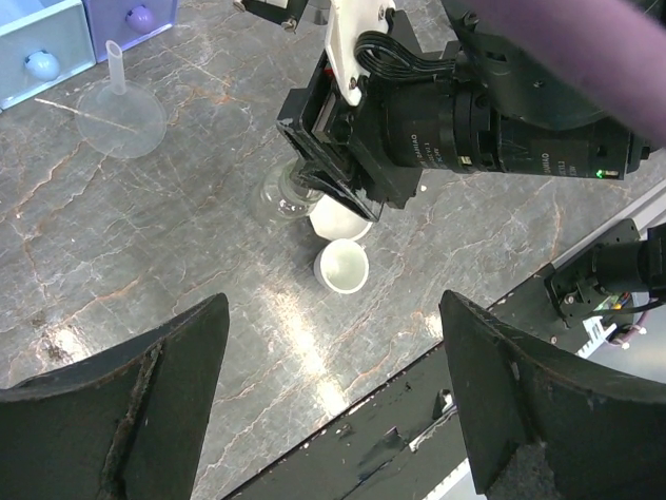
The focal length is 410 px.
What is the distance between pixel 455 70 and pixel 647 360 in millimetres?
588

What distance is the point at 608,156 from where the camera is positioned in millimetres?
154

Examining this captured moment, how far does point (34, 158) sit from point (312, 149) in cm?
22.7

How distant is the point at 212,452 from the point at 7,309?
0.18 metres

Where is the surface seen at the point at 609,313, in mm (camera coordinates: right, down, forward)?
(358, 83, 524)

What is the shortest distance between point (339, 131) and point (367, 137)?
15mm

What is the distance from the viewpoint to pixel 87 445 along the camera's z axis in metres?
0.07

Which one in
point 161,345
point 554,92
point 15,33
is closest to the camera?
point 161,345

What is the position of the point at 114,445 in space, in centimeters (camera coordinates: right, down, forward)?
(-4.0, 3.5, 7.4)

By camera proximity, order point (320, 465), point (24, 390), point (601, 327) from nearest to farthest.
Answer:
point (24, 390) → point (320, 465) → point (601, 327)

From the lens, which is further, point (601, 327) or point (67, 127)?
point (601, 327)

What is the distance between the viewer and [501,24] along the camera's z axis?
0.09 m

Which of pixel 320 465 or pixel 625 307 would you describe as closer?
pixel 320 465

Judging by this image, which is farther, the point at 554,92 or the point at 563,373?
the point at 554,92

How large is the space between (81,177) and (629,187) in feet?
2.24

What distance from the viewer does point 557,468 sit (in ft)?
0.23

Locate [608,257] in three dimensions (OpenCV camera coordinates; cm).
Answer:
(33.6, 1.0, 49.4)

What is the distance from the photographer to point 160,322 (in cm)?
31.9

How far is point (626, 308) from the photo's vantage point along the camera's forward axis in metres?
0.54

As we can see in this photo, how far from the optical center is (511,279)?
473 mm

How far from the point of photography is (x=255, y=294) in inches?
13.81

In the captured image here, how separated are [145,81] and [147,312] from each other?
18.5cm

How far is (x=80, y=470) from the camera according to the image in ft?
0.21
